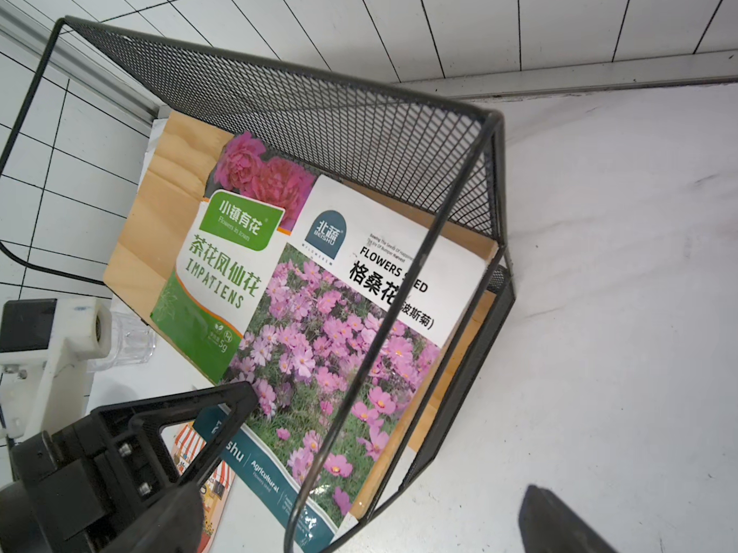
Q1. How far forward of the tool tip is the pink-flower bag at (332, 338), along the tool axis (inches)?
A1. 4.4

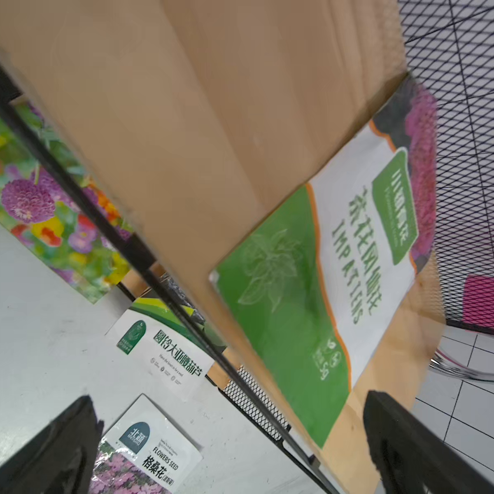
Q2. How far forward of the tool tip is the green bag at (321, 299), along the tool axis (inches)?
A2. 1.0

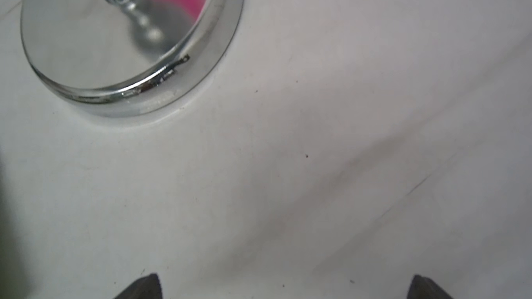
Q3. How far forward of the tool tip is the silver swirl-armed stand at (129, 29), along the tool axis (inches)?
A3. 4.1

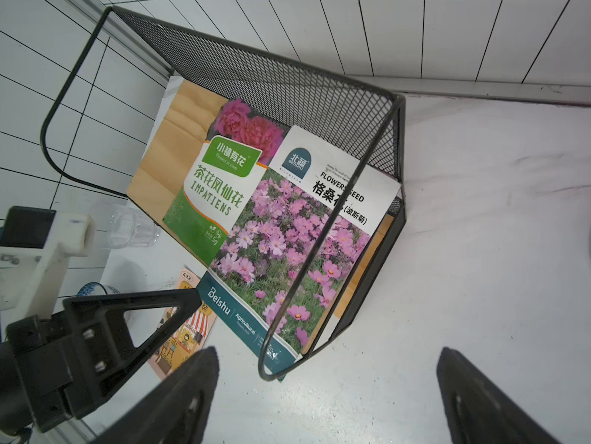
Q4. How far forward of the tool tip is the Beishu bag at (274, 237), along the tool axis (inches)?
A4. 5.0

